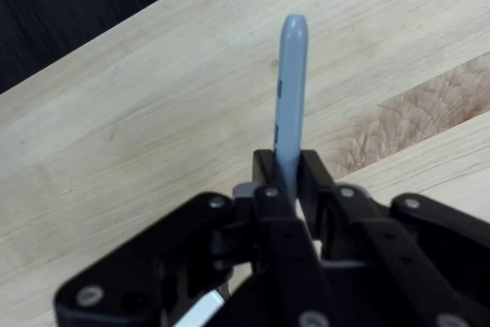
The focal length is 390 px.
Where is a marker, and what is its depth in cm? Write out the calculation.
Pixel: (291, 84)
Edges: (275, 106), (304, 107)
Span in pixels = sqrt((304 - 275)**2 + (107 - 106)**2) = 29 px
Real span ~ 1.1 cm
Distance = focal length * real span / span in pixels = 390 * 1.1 / 29 = 14.8 cm
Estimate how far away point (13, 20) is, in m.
1.196
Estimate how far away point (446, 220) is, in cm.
11.1
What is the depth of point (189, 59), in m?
0.312
